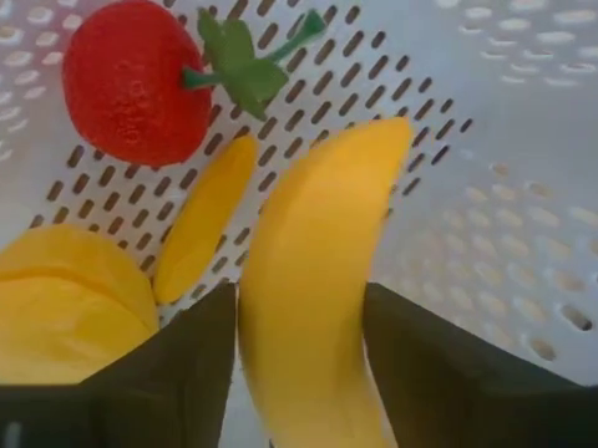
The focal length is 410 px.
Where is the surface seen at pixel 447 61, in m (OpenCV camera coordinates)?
(0.047, -0.051, 0.131)

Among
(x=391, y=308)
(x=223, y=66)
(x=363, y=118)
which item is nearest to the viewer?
(x=391, y=308)

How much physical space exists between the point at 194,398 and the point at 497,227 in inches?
4.07

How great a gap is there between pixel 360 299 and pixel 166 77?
0.07 meters

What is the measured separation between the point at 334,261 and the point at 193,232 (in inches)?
2.31

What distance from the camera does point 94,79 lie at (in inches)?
3.72

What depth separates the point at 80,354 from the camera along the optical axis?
0.336 feet

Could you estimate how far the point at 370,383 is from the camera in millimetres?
104

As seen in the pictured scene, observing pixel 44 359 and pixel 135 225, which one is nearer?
pixel 44 359

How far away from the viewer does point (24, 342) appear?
0.10 m

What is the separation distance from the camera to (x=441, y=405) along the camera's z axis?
70 mm

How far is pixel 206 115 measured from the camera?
11.3 centimetres

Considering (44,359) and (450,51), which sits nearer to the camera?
(44,359)

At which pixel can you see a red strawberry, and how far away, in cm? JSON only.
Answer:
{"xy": [140, 81], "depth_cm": 9.6}

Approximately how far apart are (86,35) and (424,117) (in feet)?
0.34

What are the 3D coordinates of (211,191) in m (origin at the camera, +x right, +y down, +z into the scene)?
(-0.029, -0.011, 0.130)

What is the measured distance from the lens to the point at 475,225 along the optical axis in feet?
0.44

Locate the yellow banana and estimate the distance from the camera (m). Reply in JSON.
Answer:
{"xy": [314, 274], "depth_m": 0.095}

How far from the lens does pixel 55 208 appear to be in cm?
12.8
